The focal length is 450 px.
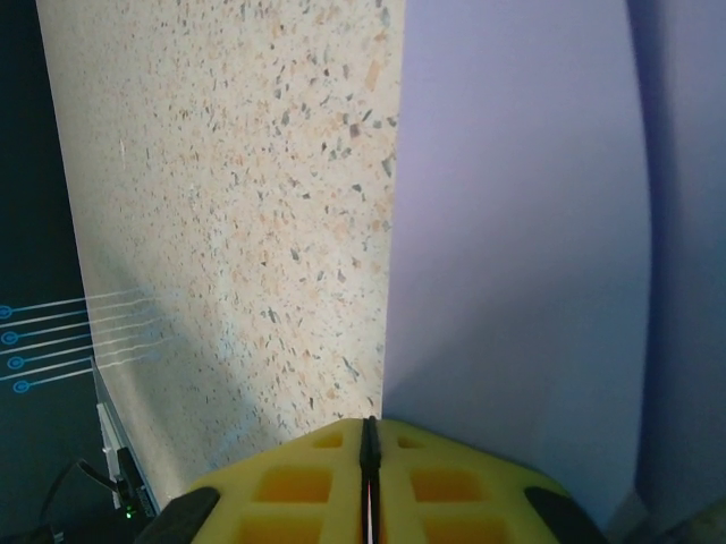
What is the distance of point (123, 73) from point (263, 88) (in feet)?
0.538

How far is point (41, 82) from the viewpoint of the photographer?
53.0 centimetres

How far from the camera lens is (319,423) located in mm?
125

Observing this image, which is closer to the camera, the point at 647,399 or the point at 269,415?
the point at 647,399

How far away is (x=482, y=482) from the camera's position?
6.5 cm

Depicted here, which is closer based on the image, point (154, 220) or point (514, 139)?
point (514, 139)

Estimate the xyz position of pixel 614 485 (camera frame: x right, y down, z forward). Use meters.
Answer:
(0.034, 0.029, 0.060)

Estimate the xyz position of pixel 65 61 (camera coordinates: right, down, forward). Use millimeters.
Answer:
(-265, -190, 389)

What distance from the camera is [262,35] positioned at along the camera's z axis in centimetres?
11.5

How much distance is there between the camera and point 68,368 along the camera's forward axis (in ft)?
2.051

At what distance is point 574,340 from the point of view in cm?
6.1

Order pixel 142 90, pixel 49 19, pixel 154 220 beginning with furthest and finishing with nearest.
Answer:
pixel 49 19 > pixel 154 220 > pixel 142 90

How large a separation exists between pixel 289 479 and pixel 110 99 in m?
0.283

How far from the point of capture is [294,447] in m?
0.076

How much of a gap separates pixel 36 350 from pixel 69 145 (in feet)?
1.017

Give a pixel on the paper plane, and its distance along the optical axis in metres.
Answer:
[511, 227], 0.065 metres

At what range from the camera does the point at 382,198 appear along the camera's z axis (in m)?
0.089

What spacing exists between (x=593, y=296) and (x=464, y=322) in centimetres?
2.2
